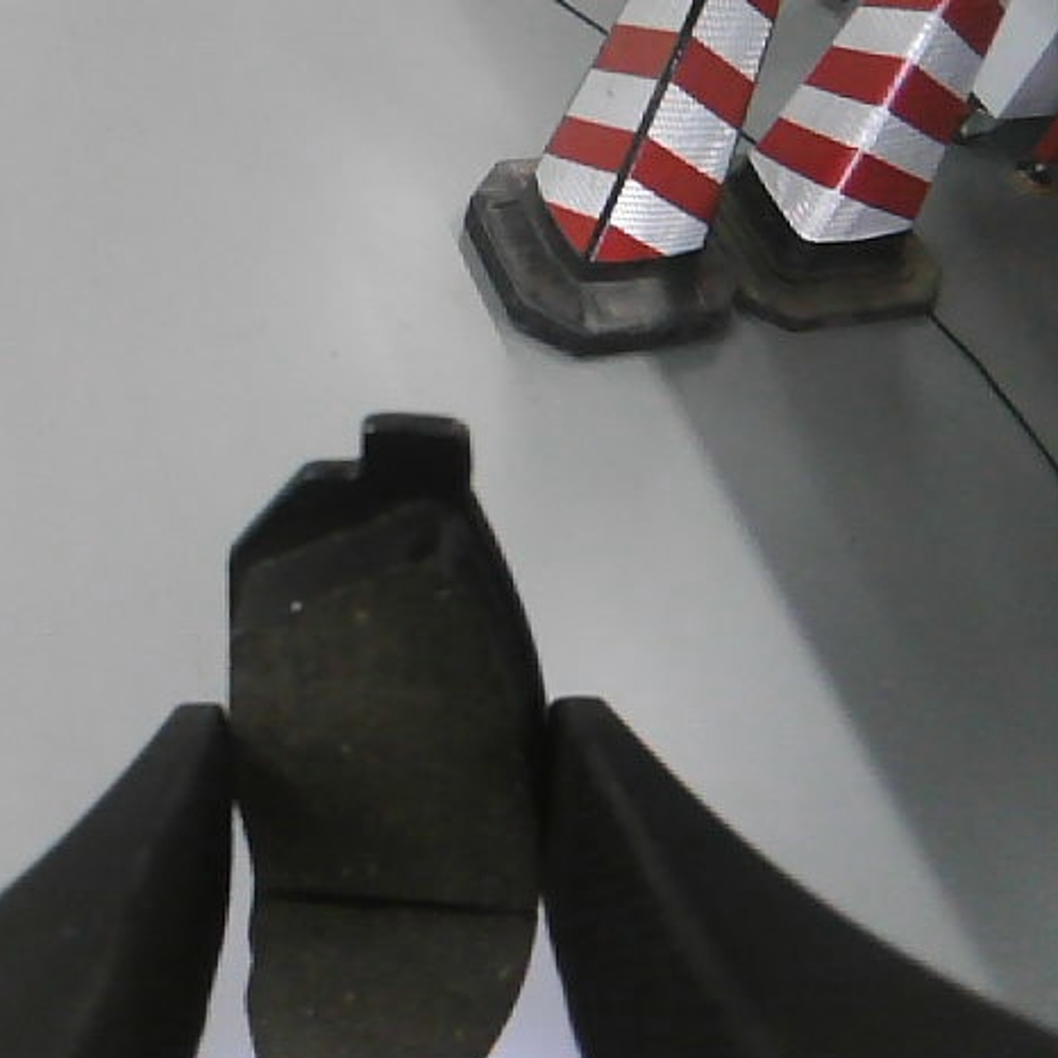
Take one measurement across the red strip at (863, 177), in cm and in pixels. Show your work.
Real size ≈ 24.7 cm
Endpoints: (768, 136), (922, 203)
Size in the image = sqrt((922 - 768)^2 + (203 - 136)^2) = 168 px
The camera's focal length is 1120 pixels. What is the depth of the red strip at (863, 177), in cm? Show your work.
Depth = focal length * real size / size in the image = 1120 * 24.7 / 168 = 164.7 cm
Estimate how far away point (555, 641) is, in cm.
132.2
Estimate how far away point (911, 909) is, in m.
1.210
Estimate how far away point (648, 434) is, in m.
1.545
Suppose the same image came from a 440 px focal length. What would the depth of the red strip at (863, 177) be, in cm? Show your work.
Depth = focal length * real size / size in the image = 440 * 24.7 / 168 = 64.7 cm
